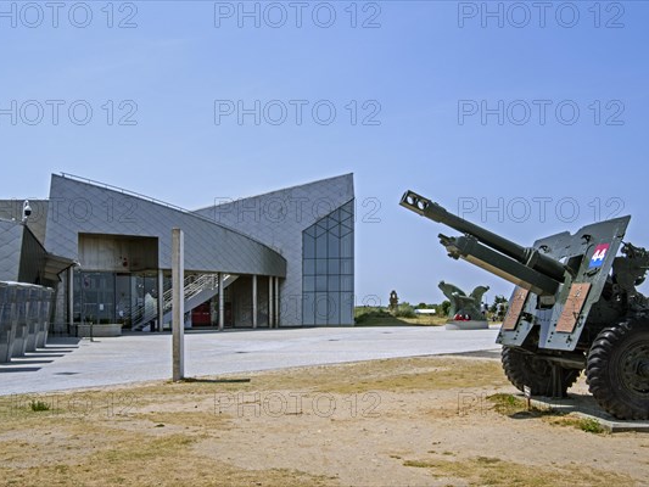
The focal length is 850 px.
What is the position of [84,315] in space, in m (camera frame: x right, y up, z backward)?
(-15.39, -4.65, -54.76)

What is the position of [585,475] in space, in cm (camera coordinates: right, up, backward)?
(233, -207, -758)

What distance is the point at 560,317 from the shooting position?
11.8 metres

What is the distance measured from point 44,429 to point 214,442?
2481 millimetres

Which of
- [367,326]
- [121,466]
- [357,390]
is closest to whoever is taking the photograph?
[121,466]

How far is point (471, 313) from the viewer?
50.8 m

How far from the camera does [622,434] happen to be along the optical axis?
10.1 meters

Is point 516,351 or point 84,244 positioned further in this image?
point 84,244

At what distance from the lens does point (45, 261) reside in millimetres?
45444

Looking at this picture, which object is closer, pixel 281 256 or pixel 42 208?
pixel 42 208

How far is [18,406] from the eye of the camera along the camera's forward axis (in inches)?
505

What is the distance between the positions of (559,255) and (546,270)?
660mm

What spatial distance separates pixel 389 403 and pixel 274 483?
5.81 metres

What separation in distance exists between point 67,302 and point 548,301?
42.6 m

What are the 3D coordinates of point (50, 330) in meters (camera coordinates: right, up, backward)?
(-15.23, -4.84, -47.48)

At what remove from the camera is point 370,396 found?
45.3 feet

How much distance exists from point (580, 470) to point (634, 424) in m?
2.92

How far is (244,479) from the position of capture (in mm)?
7422

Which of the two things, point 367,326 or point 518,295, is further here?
point 367,326

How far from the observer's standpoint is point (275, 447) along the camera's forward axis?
9.01 meters

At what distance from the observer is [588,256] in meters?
11.9

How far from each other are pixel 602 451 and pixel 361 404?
4480 millimetres

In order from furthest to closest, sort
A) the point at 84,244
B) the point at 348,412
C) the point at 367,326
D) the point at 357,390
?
1. the point at 367,326
2. the point at 84,244
3. the point at 357,390
4. the point at 348,412
